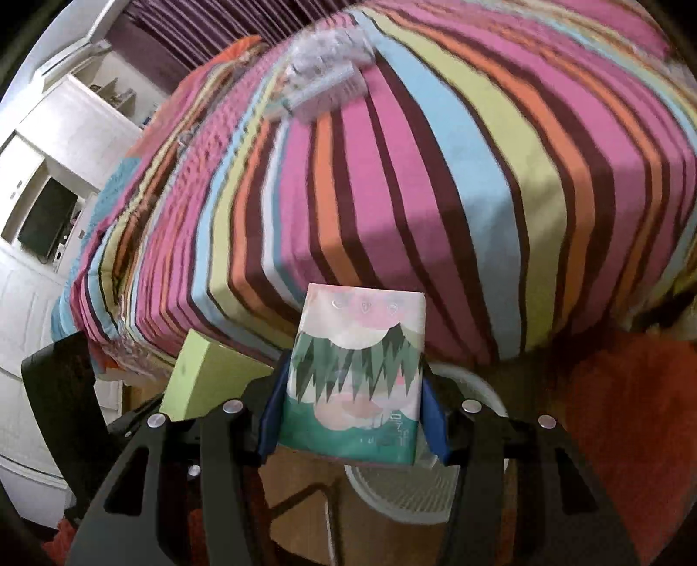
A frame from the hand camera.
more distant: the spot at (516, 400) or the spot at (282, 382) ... spot at (516, 400)
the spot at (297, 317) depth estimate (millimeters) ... 234
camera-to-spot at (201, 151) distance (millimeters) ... 450
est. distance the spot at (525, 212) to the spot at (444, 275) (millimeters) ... 68
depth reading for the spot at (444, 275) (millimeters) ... 170
